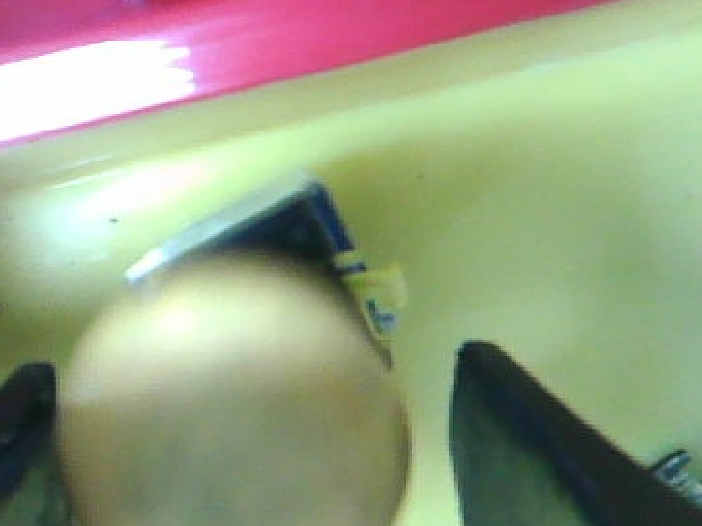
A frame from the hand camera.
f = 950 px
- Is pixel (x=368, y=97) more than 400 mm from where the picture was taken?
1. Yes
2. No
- 2
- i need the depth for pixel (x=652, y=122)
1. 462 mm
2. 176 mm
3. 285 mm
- 2
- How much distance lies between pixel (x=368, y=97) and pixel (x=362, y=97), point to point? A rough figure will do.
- 1 mm.
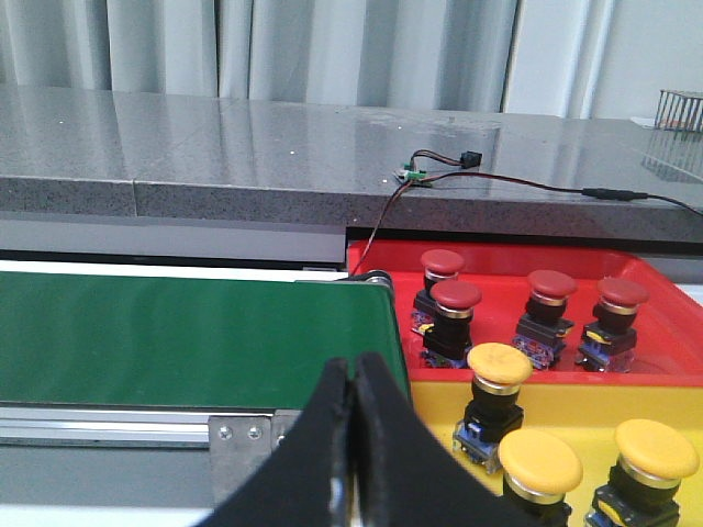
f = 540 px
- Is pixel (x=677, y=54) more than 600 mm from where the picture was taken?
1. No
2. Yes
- 2
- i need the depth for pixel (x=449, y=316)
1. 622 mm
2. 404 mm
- 2
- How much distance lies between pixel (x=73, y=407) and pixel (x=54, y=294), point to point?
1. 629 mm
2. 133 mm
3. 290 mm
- 2
